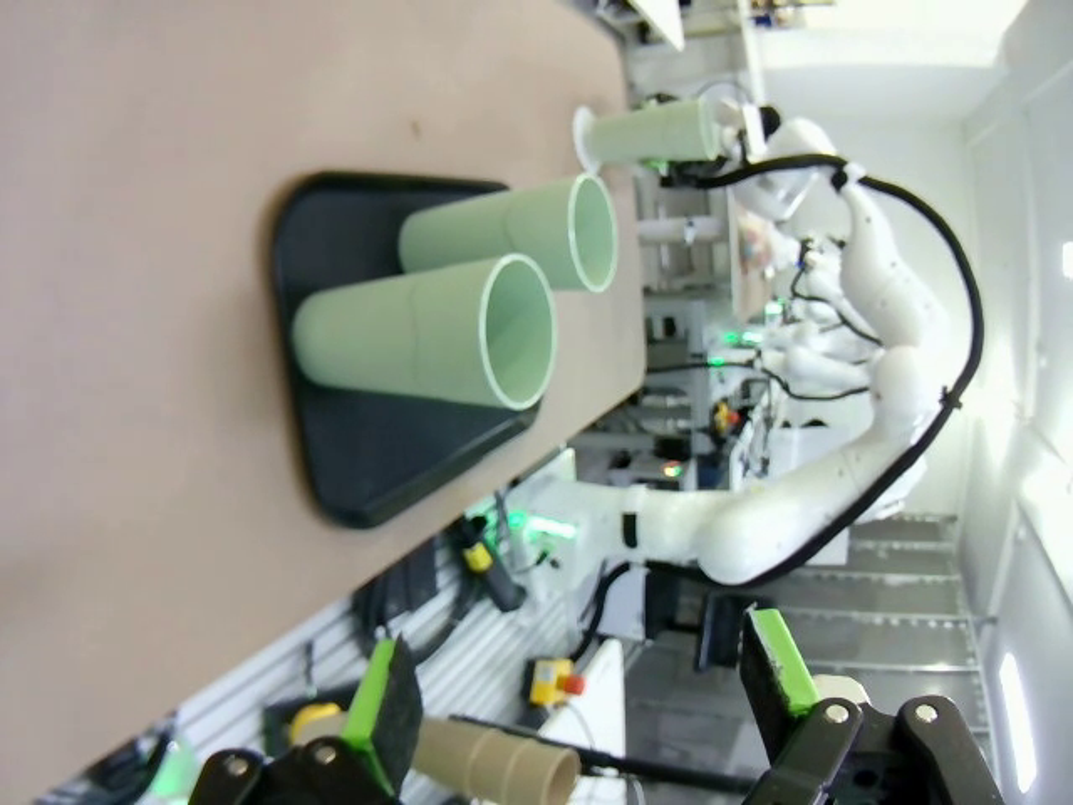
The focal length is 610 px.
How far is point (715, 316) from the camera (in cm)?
224.1
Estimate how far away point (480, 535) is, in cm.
80.8
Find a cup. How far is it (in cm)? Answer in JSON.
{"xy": [460, 334], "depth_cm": 30.8}
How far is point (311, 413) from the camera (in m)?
0.404
